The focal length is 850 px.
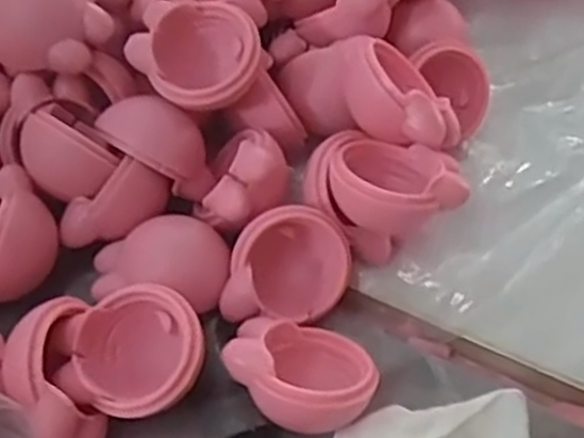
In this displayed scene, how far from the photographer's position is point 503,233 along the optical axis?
0.756ft

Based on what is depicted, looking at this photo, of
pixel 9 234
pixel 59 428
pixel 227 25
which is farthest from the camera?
pixel 227 25

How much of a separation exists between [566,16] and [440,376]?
0.479ft

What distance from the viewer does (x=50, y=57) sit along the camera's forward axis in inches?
8.63

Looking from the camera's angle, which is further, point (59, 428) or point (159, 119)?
point (159, 119)

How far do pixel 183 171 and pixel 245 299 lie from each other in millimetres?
38

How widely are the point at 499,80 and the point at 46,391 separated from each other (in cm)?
16.7

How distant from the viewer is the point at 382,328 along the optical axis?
8.50 inches

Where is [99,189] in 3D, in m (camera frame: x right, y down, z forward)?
(-0.047, -0.007, 0.211)

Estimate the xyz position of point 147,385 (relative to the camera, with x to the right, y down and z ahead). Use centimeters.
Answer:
(-3.2, 3.7, 19.0)

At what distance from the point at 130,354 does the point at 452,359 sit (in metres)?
0.078

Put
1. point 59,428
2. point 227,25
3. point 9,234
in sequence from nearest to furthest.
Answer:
point 59,428, point 9,234, point 227,25

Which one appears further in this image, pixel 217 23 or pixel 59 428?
pixel 217 23

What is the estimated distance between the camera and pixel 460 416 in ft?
0.600

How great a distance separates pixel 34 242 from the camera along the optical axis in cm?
20.7

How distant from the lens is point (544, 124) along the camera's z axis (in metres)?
0.256

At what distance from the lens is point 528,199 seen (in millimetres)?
238

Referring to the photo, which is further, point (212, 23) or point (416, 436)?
point (212, 23)

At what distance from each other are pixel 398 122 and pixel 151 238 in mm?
67

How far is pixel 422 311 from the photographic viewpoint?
217mm

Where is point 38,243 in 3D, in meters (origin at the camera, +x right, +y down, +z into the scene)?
(-0.061, 0.006, 0.207)

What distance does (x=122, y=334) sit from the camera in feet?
0.645

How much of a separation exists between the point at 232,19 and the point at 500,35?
10.4 centimetres
